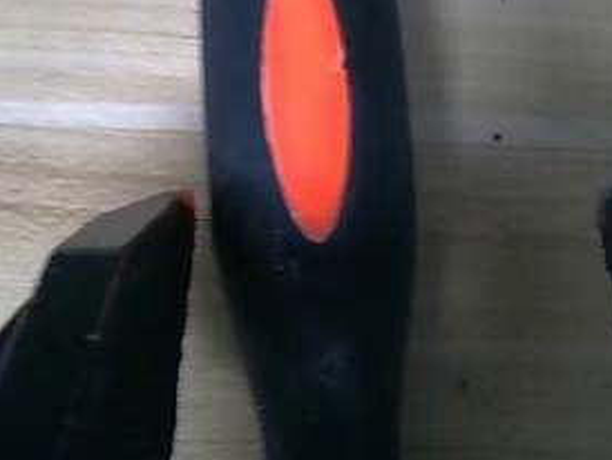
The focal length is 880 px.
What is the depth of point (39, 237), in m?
0.12
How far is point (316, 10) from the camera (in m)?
0.10
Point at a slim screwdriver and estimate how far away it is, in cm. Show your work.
Location: (309, 248)
Edge pixels: (216, 252), (415, 240)
Span in the image = sqrt((415 - 216)^2 + (252 - 240)^2) = 199 px
True span: about 2.3 cm
Depth = focal length * true span / span in the image = 880 * 2.3 / 199 = 10.2 cm
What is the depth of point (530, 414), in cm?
11.3
